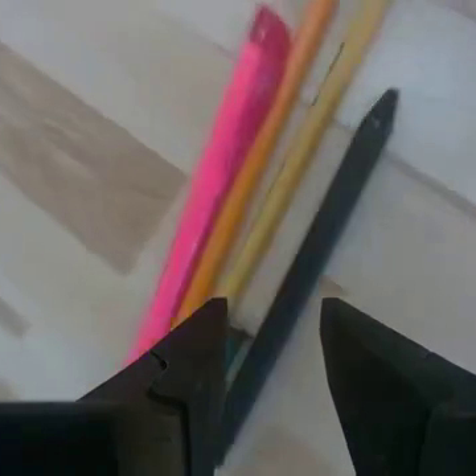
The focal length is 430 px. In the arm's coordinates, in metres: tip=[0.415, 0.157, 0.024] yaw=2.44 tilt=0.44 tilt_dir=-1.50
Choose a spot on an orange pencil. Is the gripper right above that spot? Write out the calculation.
Orange pencil: at (274, 132)
Going straight down, the gripper lands at: (298, 291)
Gap right in the picture ≈ -0.010 m
Gap up in the picture ≈ 0.053 m
Picture right, in the arm's axes = (cos(yaw), sin(yaw)) = (cos(2.44), sin(2.44)) = (-0.764, 0.645)
Picture up, in the arm's axes = (-sin(yaw), cos(yaw)) = (-0.645, -0.764)
Move = gap right · picture right + gap up · picture up = -0.010 · (-0.764, 0.645) + 0.053 · (-0.645, -0.764) = (-0.027, -0.047) m
Goal = tip + move = (0.415, 0.157) + (-0.027, -0.047) = (0.388, 0.110) m
Length of the move = √((-0.027)² + (-0.047)²) = 0.054 m
Lined up (within 0.02 m)? 0.054 ≥ 0.02, so no
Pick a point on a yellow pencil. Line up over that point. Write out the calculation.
Yellow pencil: at (320, 113)
Going straight down, the gripper lands at: (298, 291)
Gap right in the picture ≈ 0.006 m
Gap up in the picture ≈ 0.058 m
Picture right, in the arm's axes = (cos(yaw), sin(yaw)) = (cos(2.44), sin(2.44)) = (-0.764, 0.645)
Picture up, in the arm's axes = (-sin(yaw), cos(yaw)) = (-0.645, -0.764)
Move = gap right · picture right + gap up · picture up = 0.006 · (-0.764, 0.645) + 0.058 · (-0.645, -0.764) = (-0.042, -0.040) m
Goal = tip + move = (0.415, 0.157) + (-0.042, -0.040) = (0.373, 0.117) m
Length of the move = √((-0.042)² + (-0.040)²) = 0.058 m
Already lined up (within 0.02 m)? 0.058 ≥ 0.02, so no
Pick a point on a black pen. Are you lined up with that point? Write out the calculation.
Black pen: at (327, 224)
Going straight down, the gripper lands at: (298, 291)
Gap right in the picture ≈ 0.008 m
Gap up in the picture ≈ 0.023 m
Picture right, in the arm's axes = (cos(yaw), sin(yaw)) = (cos(2.44), sin(2.44)) = (-0.764, 0.645)
Picture up, in the arm's axes = (-sin(yaw), cos(yaw)) = (-0.645, -0.764)
Move = gap right · picture right + gap up · picture up = 0.008 · (-0.764, 0.645) + 0.023 · (-0.645, -0.764) = (-0.021, -0.012) m
Goal = tip + move = (0.415, 0.157) + (-0.021, -0.012) = (0.394, 0.145) m
Length of the move = √((-0.021)² + (-0.012)²) = 0.024 m
Lined up (within 0.02 m)? 0.024 ≥ 0.02, so no
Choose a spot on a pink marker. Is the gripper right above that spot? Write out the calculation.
Pink marker: at (214, 197)
Going straight down, the gripper lands at: (298, 291)
Gap right in the picture ≈ -0.029 m
Gap up in the picture ≈ 0.031 m
Picture right, in the arm's axes = (cos(yaw), sin(yaw)) = (cos(2.44), sin(2.44)) = (-0.764, 0.645)
Picture up, in the arm's axes = (-sin(yaw), cos(yaw)) = (-0.645, -0.764)
Move = gap right · picture right + gap up · picture up = -0.029 · (-0.764, 0.645) + 0.031 · (-0.645, -0.764) = (0.002, -0.042) m
Goal = tip + move = (0.415, 0.157) + (0.002, -0.042) = (0.417, 0.115) m
Length of the move = √(0.002² + (-0.042)²) = 0.042 m
Lined up (within 0.02 m)? 0.042 ≥ 0.02, so no
